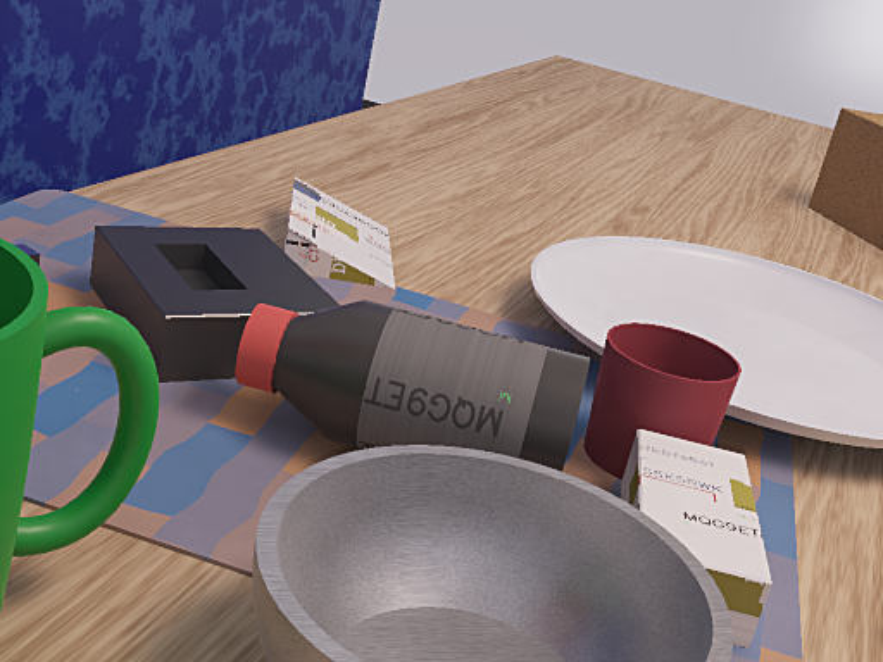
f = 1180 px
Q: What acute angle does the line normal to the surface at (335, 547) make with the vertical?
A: 64 degrees
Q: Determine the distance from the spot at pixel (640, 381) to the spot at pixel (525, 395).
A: 2.3 inches
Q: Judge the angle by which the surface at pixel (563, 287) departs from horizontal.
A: 21 degrees
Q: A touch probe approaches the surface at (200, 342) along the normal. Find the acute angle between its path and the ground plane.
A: 0 degrees
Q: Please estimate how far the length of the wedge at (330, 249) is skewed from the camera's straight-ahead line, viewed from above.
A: 9 degrees
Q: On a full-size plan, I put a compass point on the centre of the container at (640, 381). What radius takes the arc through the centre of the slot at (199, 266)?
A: 7.5 inches
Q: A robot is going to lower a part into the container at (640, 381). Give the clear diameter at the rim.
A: 1.9 inches
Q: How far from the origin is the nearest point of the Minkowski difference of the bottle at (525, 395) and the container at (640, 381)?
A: 0.5 inches
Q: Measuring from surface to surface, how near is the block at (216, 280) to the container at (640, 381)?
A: 3.9 inches
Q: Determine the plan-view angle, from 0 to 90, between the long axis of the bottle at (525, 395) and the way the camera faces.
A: 84 degrees
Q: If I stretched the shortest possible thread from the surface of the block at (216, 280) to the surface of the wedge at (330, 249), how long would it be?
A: 1.0 inches
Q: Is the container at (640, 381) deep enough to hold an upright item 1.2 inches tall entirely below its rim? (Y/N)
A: Y
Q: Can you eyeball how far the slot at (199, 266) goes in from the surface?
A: 0.5 inches
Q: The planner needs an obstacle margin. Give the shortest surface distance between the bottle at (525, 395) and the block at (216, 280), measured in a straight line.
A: 0.4 inches
